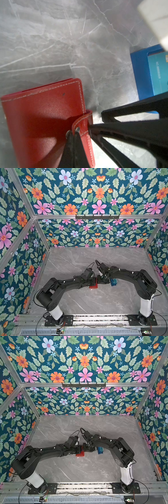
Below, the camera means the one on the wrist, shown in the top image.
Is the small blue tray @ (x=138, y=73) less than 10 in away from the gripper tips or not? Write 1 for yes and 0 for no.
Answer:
1
